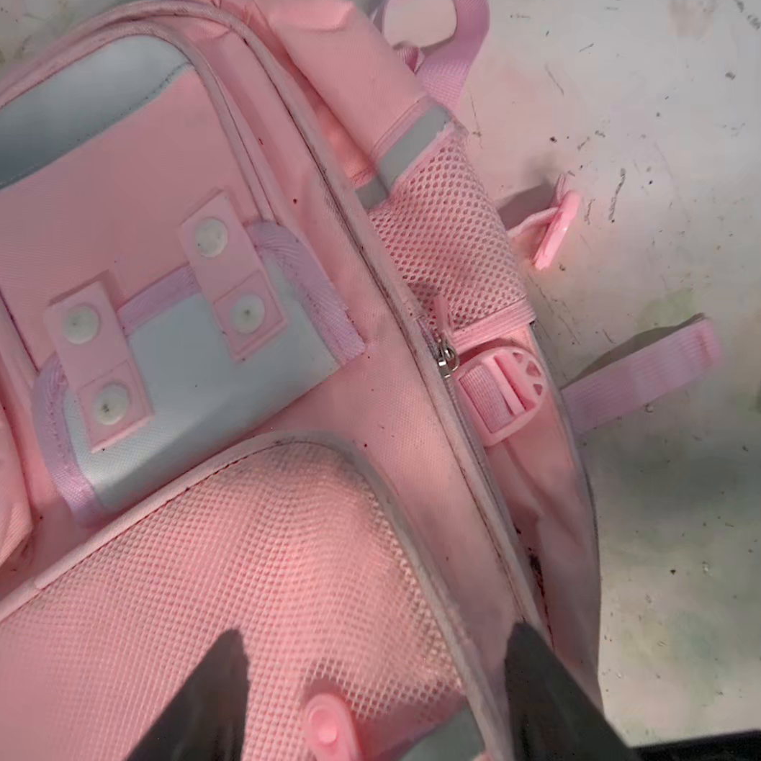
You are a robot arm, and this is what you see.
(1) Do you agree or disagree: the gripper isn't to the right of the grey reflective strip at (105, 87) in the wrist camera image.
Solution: disagree
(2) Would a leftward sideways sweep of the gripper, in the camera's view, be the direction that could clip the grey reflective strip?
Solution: yes
